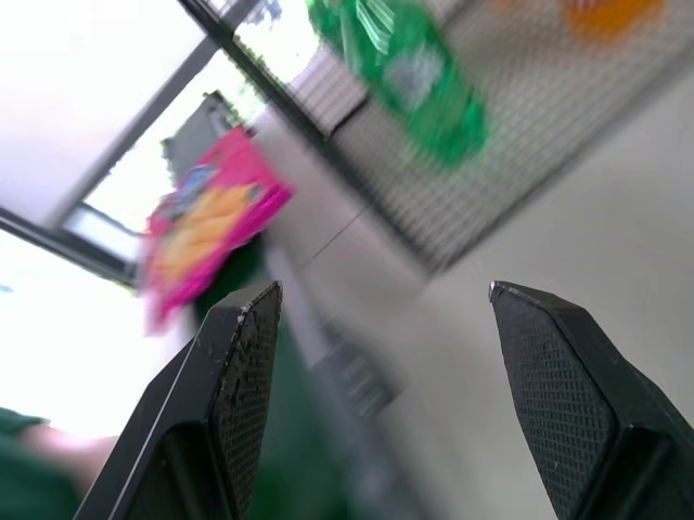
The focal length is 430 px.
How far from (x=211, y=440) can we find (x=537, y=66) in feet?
1.17

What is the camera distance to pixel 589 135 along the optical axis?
0.849ft

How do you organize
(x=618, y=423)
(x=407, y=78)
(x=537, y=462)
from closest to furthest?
(x=618, y=423), (x=537, y=462), (x=407, y=78)

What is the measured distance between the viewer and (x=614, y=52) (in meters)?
0.28

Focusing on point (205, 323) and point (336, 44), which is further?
point (336, 44)

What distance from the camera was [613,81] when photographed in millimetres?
268

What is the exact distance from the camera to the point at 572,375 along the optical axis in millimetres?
68

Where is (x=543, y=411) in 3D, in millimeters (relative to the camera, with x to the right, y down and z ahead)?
(36, 27, 77)

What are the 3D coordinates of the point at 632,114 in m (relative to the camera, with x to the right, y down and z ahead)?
(0.166, -0.086, 0.245)

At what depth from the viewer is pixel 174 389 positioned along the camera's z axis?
62mm

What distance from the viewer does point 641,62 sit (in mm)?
260

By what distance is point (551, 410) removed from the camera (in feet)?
0.24

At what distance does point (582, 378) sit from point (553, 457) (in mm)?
19

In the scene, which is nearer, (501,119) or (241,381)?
(241,381)

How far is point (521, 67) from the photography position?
0.33m

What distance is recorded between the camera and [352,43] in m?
0.29

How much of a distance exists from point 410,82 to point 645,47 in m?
0.15

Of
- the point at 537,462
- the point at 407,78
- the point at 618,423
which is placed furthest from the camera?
the point at 407,78

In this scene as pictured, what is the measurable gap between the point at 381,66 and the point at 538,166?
12.2 cm

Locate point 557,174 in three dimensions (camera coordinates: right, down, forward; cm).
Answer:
(12.9, -5.4, 26.0)

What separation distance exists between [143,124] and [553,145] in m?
0.85

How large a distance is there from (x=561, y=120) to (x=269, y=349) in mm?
272
